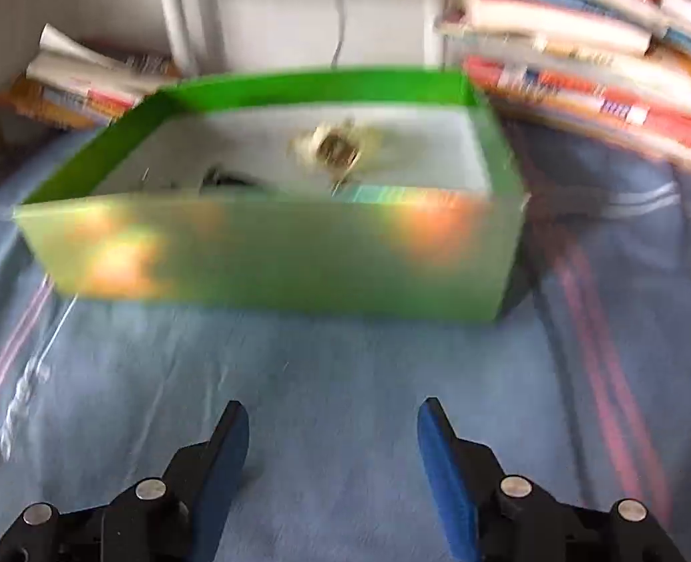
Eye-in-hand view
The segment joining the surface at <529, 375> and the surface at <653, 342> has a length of 9 cm.
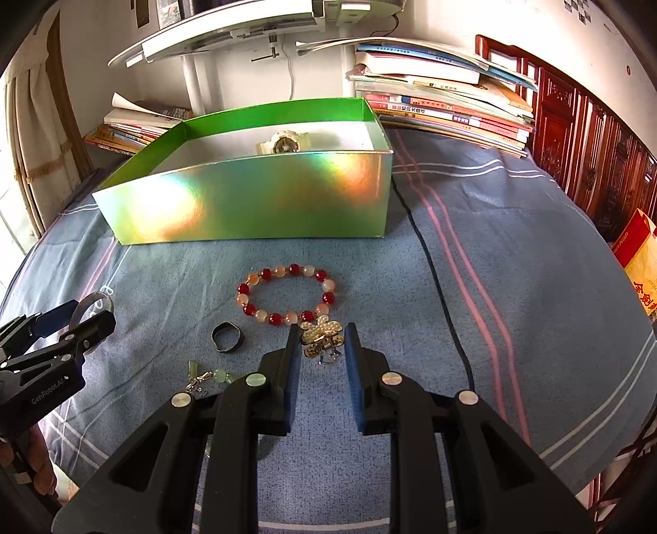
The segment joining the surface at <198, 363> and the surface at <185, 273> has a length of 8 cm.
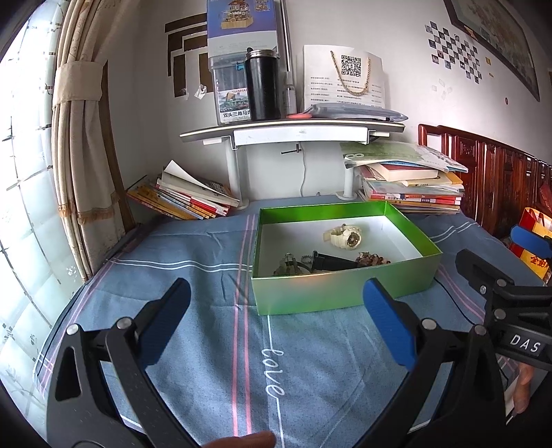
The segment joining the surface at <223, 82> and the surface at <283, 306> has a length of 48 cm.
